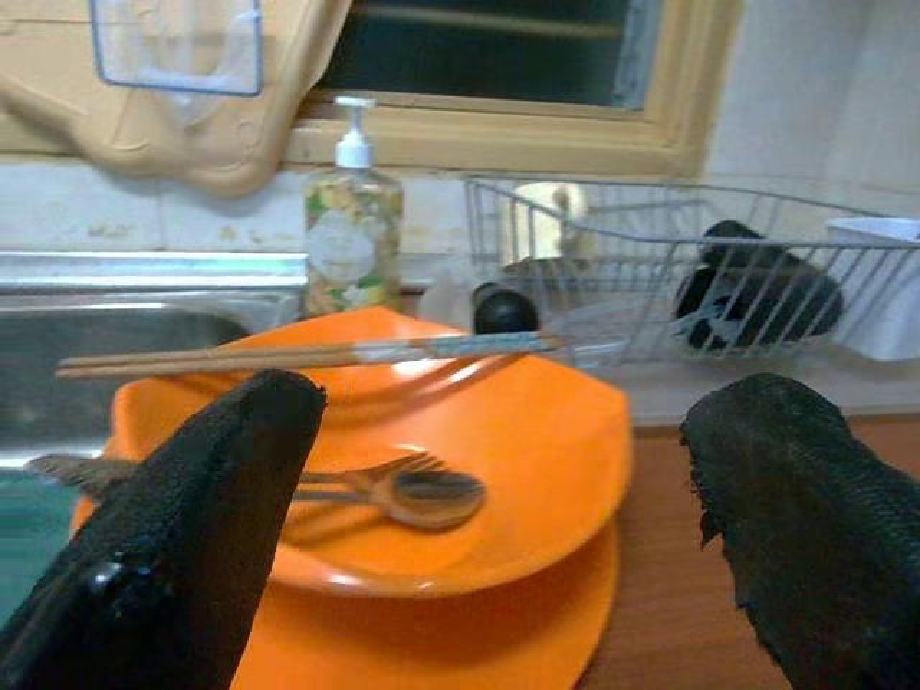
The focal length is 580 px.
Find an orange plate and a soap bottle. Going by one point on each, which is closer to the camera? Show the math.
Orange plate: at (532, 424), depth ≈ 28.5 cm
Soap bottle: at (352, 201), depth ≈ 46.7 cm
Compare the depths: 28.5 < 46.7
Answer: orange plate
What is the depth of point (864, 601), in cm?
6.2
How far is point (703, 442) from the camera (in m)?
0.09
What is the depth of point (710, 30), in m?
0.62
